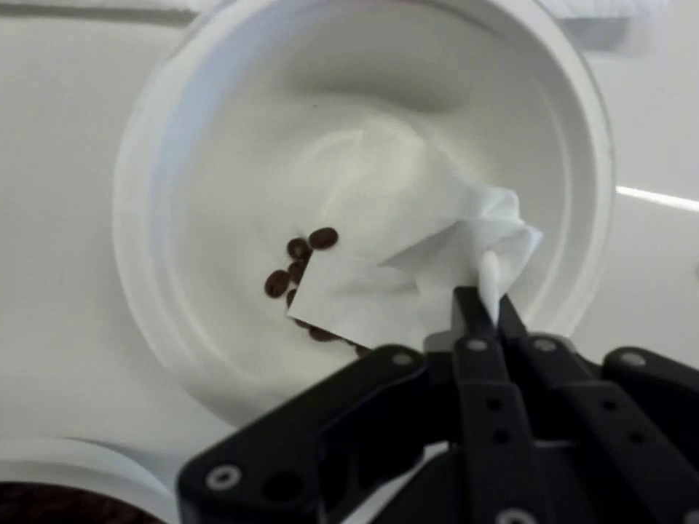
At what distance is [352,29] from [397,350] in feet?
0.361

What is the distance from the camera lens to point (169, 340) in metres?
0.170

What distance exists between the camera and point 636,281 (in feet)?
0.862

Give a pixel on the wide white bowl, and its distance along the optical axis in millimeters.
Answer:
(143, 219), 167 millimeters

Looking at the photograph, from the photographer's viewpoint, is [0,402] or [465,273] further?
[0,402]

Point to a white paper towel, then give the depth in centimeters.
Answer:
(376,291), 17.1 centimeters

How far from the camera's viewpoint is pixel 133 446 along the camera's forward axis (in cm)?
22.0

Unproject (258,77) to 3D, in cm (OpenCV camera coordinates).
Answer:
(-2.9, -5.9, 17.2)

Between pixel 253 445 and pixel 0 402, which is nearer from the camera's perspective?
pixel 253 445

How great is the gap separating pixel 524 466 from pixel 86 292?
0.171 meters

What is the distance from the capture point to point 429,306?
166 mm

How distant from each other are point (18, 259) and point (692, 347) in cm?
32.4

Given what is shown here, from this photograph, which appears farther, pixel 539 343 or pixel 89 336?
pixel 89 336

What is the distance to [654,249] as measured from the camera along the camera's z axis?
25.9 centimetres

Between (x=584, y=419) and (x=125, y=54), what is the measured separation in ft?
0.560

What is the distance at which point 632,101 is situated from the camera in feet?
0.753

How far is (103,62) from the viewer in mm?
177

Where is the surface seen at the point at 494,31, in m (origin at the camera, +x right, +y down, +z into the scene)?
(0.045, -0.072, 0.165)

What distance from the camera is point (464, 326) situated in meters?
0.141
